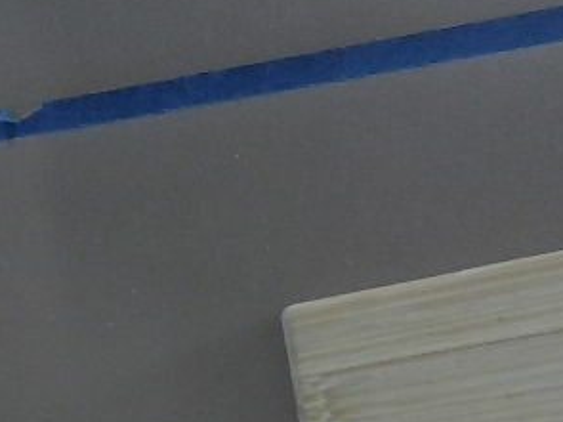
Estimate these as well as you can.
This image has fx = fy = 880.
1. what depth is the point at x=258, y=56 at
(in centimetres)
Around 26.9 centimetres.
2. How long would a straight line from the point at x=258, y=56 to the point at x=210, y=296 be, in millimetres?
Around 73 millimetres.
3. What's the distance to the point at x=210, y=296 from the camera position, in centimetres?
Around 26.7 centimetres.
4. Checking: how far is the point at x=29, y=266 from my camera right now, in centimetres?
Around 28.3 centimetres.
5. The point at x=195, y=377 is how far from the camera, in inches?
Around 10.5 inches.
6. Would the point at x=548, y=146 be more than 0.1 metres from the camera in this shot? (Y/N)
Y.
